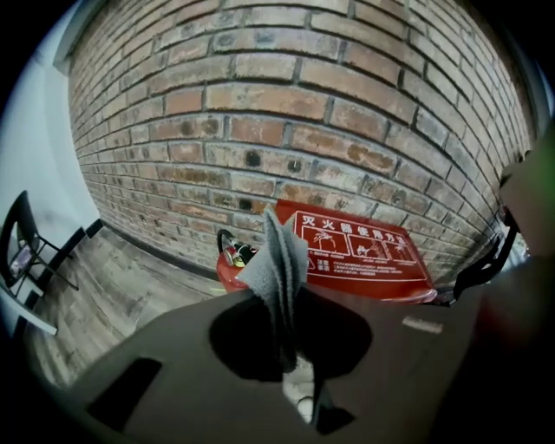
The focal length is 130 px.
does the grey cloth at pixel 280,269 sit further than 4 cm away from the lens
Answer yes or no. yes
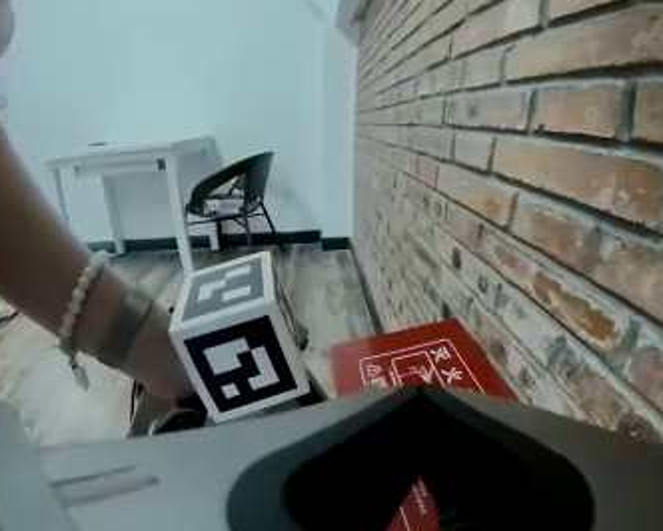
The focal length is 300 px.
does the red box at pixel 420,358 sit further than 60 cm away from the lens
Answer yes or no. no
